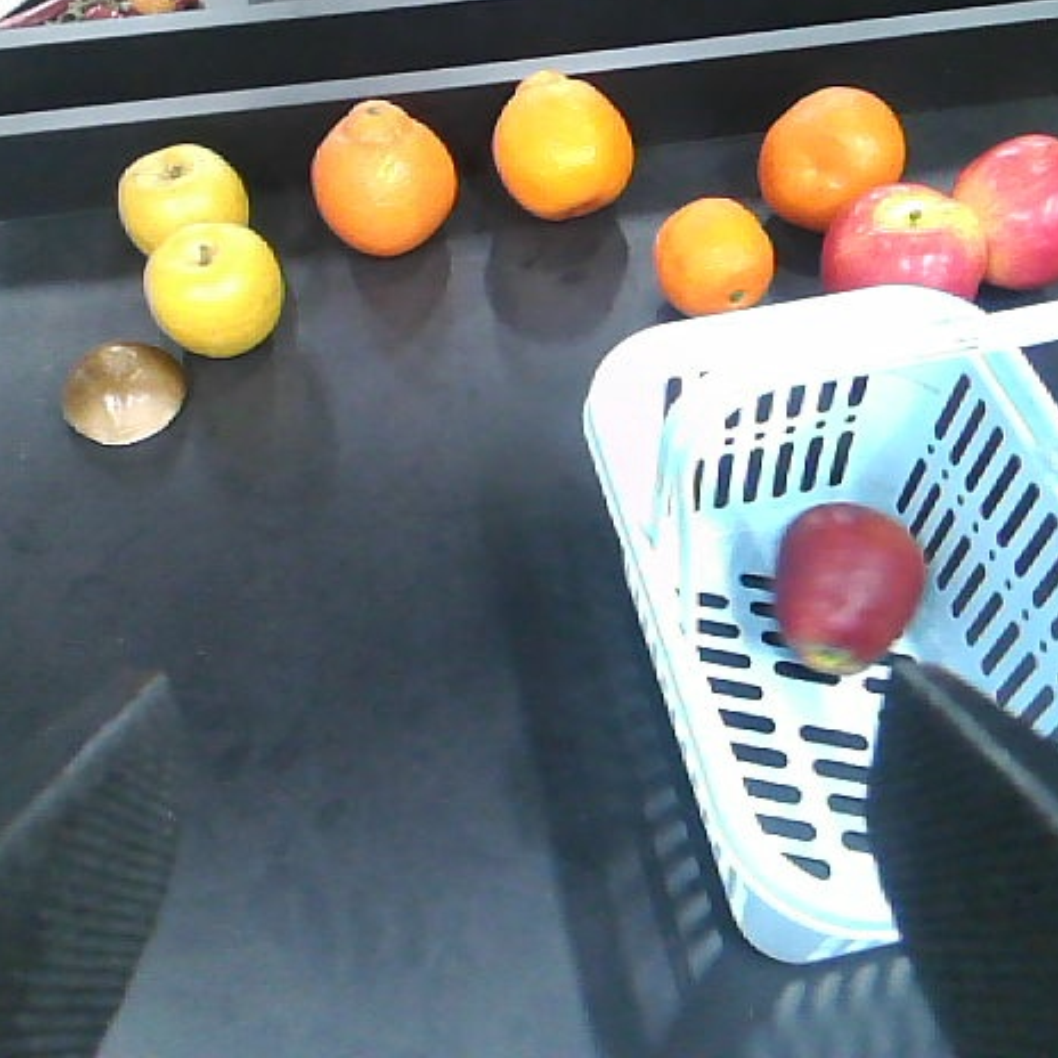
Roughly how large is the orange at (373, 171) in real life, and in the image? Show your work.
Real size: about 9.0 cm
Edges: (331, 129), (432, 230)
Size in pixels = sqrt((432 - 331)^2 + (230 - 129)^2) = 143 px
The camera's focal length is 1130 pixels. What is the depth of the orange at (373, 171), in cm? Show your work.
Depth = focal length * real size / size in pixels = 1130 * 9.0 / 143 = 71.1 cm
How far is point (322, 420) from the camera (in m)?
0.681
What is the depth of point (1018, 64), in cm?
83.7
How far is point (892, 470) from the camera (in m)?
0.603
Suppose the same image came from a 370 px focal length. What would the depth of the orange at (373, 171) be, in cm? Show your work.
Depth = focal length * real size / size in pixels = 370 * 9.0 / 143 = 23.3 cm
